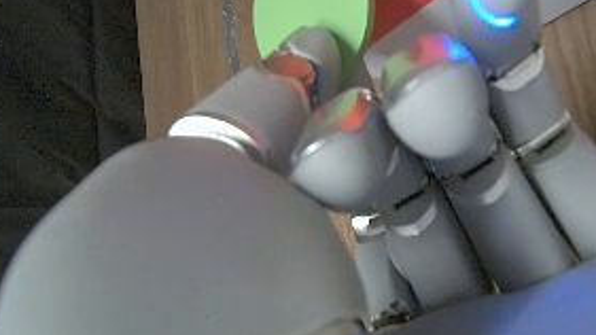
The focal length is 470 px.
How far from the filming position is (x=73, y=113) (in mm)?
638

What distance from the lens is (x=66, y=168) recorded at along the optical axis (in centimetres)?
61.9

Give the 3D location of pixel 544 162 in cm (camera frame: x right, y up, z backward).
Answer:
(5.0, 0.1, -8.8)

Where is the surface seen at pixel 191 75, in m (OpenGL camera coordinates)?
(-0.102, 0.086, -0.520)

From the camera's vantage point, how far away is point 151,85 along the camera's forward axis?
64.2 centimetres

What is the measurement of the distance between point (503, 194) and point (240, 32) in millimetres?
360

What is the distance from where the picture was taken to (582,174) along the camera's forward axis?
8.4 cm

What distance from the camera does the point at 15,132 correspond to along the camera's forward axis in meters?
0.607

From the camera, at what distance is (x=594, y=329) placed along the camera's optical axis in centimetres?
5.9

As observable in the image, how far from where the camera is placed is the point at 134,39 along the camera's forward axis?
693 millimetres

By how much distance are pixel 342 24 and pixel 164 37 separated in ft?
1.661

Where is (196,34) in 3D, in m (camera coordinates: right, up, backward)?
(-0.095, 0.121, -0.505)

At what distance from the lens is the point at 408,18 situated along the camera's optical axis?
5.89 inches

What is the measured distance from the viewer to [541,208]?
8.7 cm
